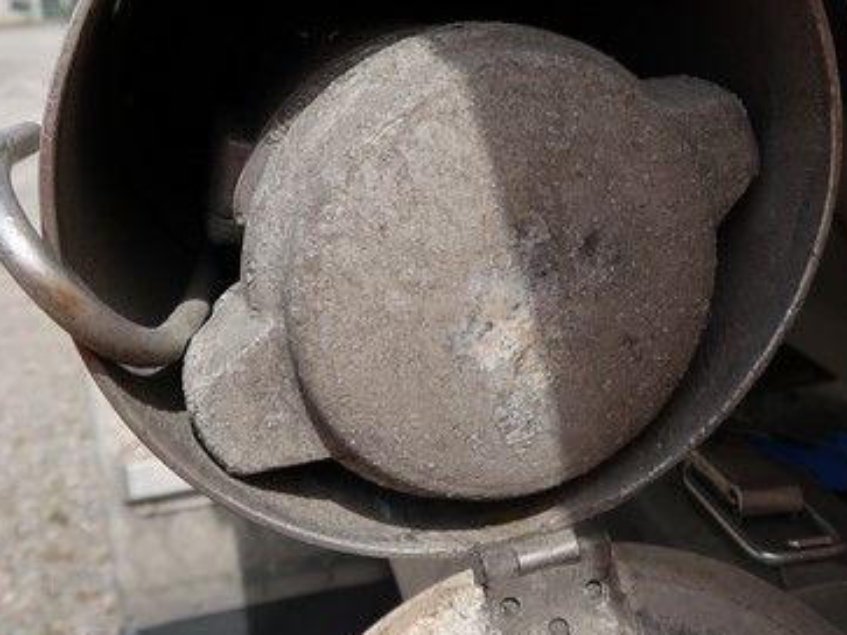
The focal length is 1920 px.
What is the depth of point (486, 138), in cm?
51.7
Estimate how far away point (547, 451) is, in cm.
53.2
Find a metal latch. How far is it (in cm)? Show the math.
Location: (759, 505)
Endpoints: (691, 454), (836, 556)
Apparent span = √((836 - 691)² + (556 - 454)²) = 177 px
True span ≈ 5.9 cm
Depth = focal length × true span / apparent span = 1920 × 5.9 / 177 = 64.0 cm
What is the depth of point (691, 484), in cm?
65.7
